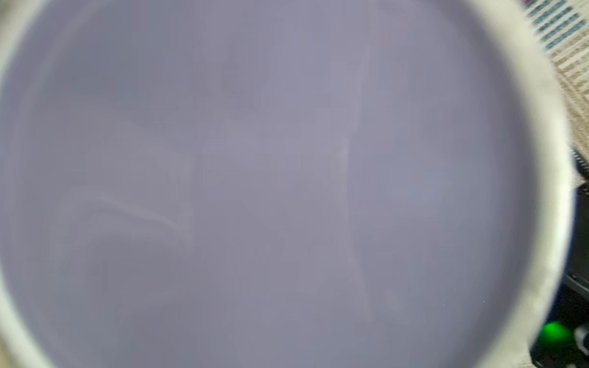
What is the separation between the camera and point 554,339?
0.262 meters

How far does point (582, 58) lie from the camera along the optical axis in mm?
553

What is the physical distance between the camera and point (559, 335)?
259 mm

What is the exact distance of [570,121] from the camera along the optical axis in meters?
0.579

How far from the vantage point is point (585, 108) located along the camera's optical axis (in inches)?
22.22

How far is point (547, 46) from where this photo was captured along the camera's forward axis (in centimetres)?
57.5

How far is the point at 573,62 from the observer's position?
1.835 feet

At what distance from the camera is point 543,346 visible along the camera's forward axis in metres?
0.268

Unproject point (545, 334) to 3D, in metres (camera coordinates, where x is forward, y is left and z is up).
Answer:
(0.265, -0.184, -0.102)

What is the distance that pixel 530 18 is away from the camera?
579mm
